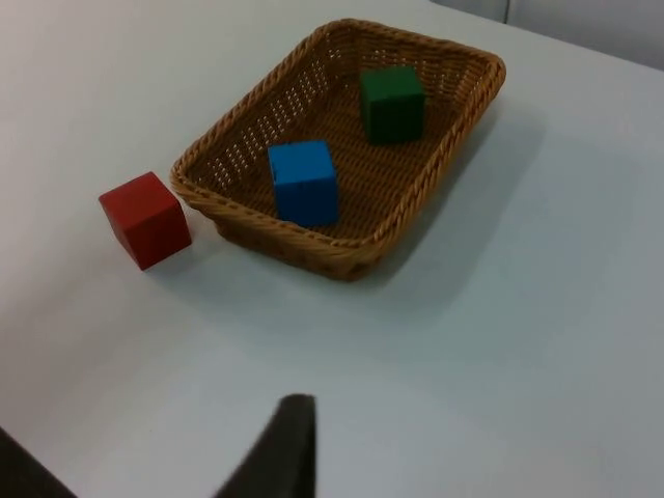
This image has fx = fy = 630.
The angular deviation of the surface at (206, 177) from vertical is 15 deg.
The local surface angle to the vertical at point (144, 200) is 90 deg.
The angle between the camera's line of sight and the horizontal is 47 deg.
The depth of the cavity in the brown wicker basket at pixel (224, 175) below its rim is 5.5 centimetres.
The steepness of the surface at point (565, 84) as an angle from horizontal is 0 deg.
